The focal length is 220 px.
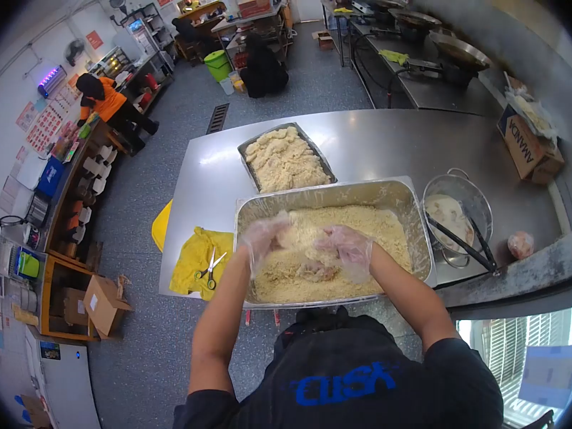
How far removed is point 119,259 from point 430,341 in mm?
2577

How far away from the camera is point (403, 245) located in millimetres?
611

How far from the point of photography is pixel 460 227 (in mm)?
558

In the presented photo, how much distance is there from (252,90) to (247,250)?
2383 mm

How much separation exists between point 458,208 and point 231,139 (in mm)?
1047

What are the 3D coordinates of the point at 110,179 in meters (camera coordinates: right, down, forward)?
(-2.311, -0.466, 2.191)

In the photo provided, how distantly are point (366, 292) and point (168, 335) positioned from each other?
1.733m

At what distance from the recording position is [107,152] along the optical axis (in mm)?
2155

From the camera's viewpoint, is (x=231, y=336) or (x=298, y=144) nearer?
(x=231, y=336)

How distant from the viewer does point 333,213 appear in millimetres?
693

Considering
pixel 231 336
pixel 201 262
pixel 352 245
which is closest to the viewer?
pixel 231 336

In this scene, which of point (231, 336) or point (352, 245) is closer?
point (231, 336)

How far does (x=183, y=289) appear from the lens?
0.717 metres

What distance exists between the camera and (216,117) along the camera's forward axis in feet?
7.678

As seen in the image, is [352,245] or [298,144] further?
[298,144]

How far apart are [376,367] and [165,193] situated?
2.398 meters

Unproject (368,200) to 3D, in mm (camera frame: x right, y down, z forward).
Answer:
(261, -44, 667)

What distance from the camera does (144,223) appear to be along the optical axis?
1.980 m

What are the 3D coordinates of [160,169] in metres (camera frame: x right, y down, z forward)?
(-1.444, -0.520, 2.202)

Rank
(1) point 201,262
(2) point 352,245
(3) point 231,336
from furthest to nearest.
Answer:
(1) point 201,262
(2) point 352,245
(3) point 231,336

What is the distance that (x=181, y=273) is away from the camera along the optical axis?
29.33 inches

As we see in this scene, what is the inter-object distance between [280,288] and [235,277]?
234mm

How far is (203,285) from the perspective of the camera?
2.304 feet
